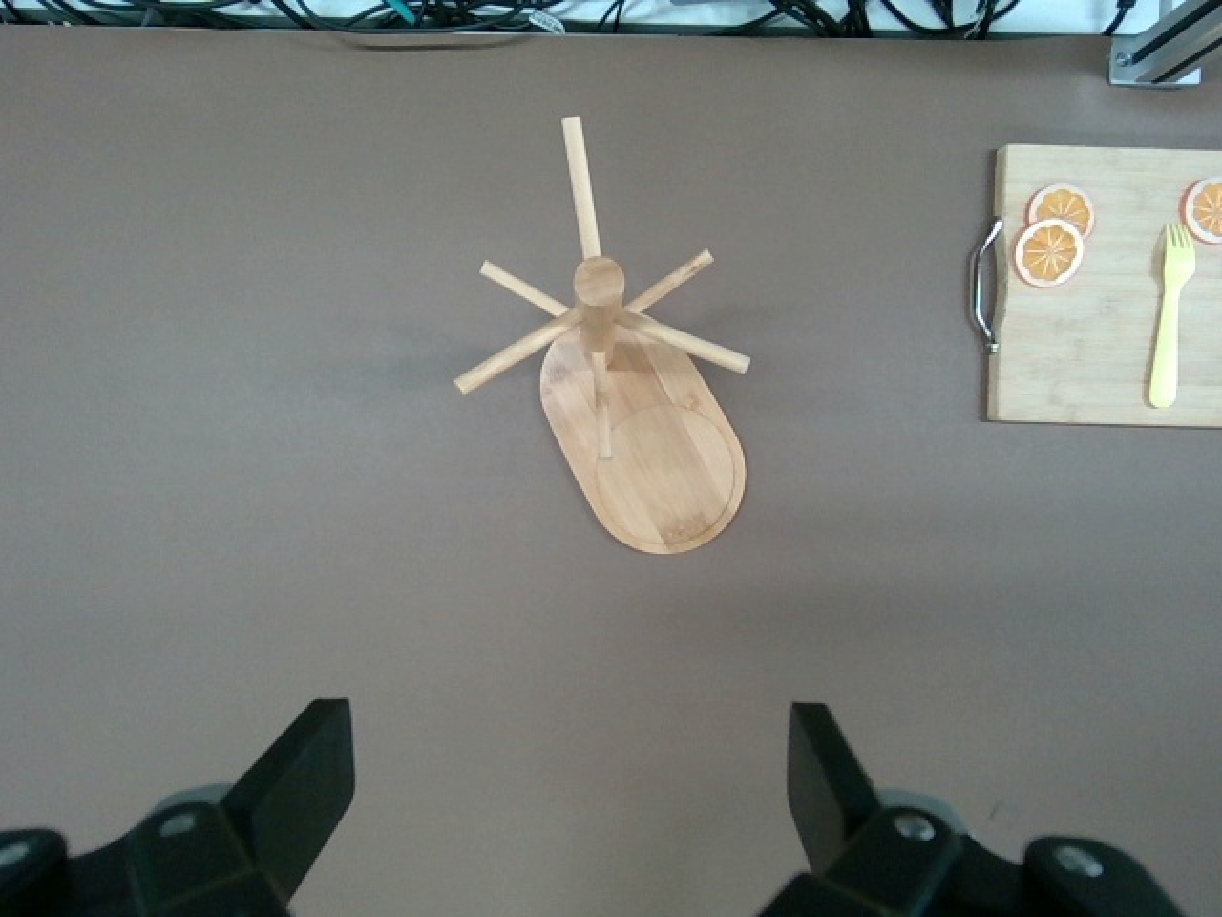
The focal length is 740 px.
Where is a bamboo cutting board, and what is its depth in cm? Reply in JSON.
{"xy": [1072, 362], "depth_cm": 63.8}
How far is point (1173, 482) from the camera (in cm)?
66.2
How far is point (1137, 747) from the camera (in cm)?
66.6
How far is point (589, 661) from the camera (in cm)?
64.8
